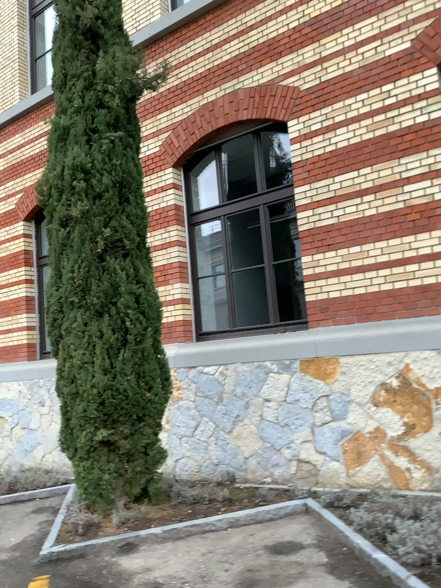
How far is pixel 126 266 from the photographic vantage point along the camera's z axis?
4598 millimetres

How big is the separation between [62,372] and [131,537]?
1587mm

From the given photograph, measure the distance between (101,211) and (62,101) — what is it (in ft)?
4.13

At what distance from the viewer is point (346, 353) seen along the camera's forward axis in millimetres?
4664

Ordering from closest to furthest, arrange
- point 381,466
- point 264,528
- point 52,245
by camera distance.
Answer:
point 264,528 → point 381,466 → point 52,245

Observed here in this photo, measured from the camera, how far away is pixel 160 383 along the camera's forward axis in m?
4.81

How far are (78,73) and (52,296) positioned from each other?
7.23 ft

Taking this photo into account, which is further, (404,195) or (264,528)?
(404,195)

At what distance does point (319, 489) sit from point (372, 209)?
9.00 ft

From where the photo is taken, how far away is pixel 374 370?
15.3 ft

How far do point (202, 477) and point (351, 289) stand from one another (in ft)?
8.00

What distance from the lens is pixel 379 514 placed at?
3490mm

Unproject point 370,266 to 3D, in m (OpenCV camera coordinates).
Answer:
(1.50, -0.21, 4.88)

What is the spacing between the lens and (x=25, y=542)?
4.31 metres

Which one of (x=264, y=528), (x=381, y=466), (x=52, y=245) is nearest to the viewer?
(x=264, y=528)

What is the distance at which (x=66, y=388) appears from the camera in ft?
14.9

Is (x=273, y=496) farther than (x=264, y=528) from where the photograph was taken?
Yes

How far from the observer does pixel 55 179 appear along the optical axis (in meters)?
4.69

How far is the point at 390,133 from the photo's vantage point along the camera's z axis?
189 inches

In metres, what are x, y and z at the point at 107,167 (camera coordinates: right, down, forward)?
(-1.08, -1.16, 4.72)

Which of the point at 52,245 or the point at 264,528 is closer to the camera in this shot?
the point at 264,528

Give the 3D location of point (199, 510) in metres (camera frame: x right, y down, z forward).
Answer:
(-0.18, 2.08, 4.56)

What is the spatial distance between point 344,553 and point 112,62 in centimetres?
468
